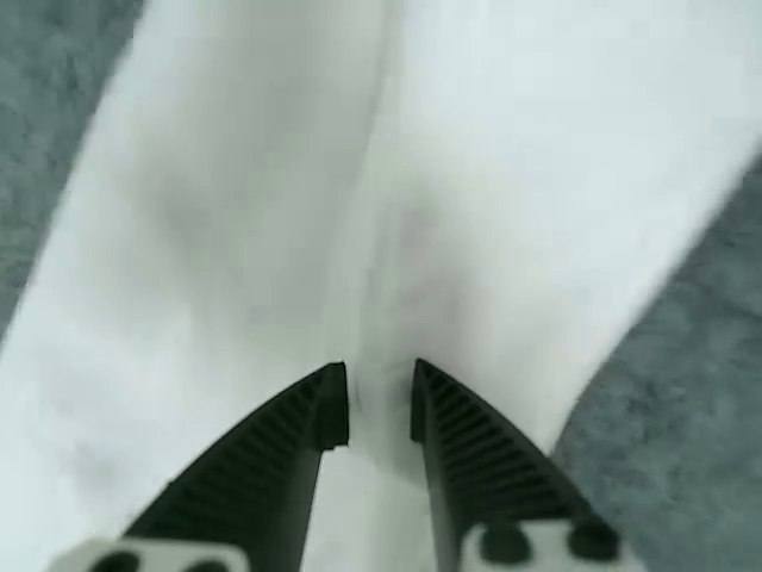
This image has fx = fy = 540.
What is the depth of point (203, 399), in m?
0.16
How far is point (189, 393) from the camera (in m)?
0.16
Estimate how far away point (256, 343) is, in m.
0.15
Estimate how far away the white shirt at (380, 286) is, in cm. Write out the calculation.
True span: about 17.4 cm
Endpoints: (29, 286), (659, 286)
Apparent span = 659 - 29 = 630 px
Distance from the camera = focal length * true span / apparent span = 540 * 17.4 / 630 = 14.9 cm
